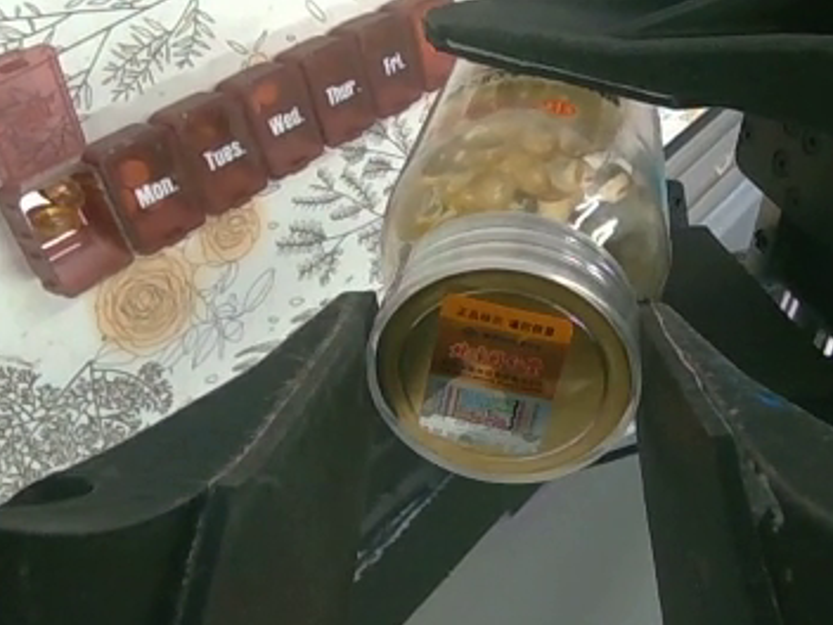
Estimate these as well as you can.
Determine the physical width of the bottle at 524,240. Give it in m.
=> 0.042 meters
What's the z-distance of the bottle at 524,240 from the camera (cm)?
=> 13.0 centimeters
